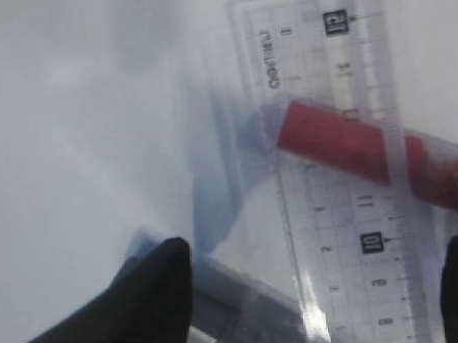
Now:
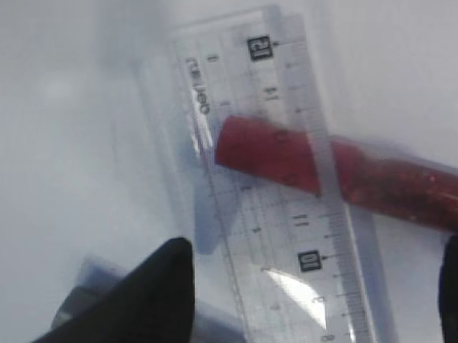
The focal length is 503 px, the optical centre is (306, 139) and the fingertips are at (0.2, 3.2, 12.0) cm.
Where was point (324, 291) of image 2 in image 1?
[385, 274]
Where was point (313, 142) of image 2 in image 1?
[383, 122]
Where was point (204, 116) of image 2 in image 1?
[273, 90]
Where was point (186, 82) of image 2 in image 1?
[258, 55]
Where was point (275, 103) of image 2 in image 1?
[347, 80]
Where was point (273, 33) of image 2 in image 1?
[349, 7]
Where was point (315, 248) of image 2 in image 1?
[378, 229]
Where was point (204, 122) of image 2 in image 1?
[273, 97]
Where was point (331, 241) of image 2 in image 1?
[395, 223]
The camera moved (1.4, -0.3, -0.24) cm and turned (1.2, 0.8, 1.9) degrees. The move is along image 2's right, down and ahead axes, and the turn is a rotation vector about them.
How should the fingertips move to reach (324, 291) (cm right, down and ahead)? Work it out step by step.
Same point in image 1: (385, 274)
Lens distortion: small
Without the rotation = (385, 274) rotated by (-1.2, -0.8, -1.9) degrees = (383, 282)
Disparity in x = 383 - 324 = 59 px
Pixels from centre = 383 - 306 = 77 px
Depth = (focal length * move right - pixels from centre * move ahead) / disparity = (503 * 1.4 - 77 * (-0.24)) / 59 = (704.2 - (-18.48)) / 59 = 722.68 / 59 = 12.2 cm
Right of the camera = (x - centre x) * depth / focal length = (324 - 306) * 12.2 / 503 = 0.4 cm
Down from the camera = (y - centre y) * depth / focal length = (291 - 139) * 12.2 / 503 = 3.7 cm
Offset = (right, down, depth) - fingertips = (0.4, 3.7, 12.2) - (0.2, 3.2, 12.0) = (0.2, 0.5, 0.2) cm
Is that point where the fingertips would close? yes
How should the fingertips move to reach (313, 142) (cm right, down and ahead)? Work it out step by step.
Same point in image 1: (383, 122)
Lens distortion: small
Without the rotation = (383, 122) rotated by (-1.2, -0.8, -1.9) degrees = (375, 130)
Disparity in x = 375 - 313 = 62 px
Pixels from centre = 375 - 306 = 69 px
Depth = (focal length * move right - pixels from centre * move ahead) / disparity = (503 * 1.4 - 69 * (-0.24)) / 62 = (704.2 - (-16.56)) / 62 = 720.76 / 62 = 11.6 cm
Right of the camera = (x - centre x) * depth / focal length = (313 - 306) * 11.6 / 503 = 0.2 cm
Down from the camera = (y - centre y) * depth / focal length = (142 - 139) * 11.6 / 503 = 0.1 cm
Offset = (right, down, depth) - fingertips = (0.2, 0.1, 11.6) - (0.2, 3.2, 12.0) = (0.0, -3.1, -0.4) cm
Is that point where the fingertips would close? no
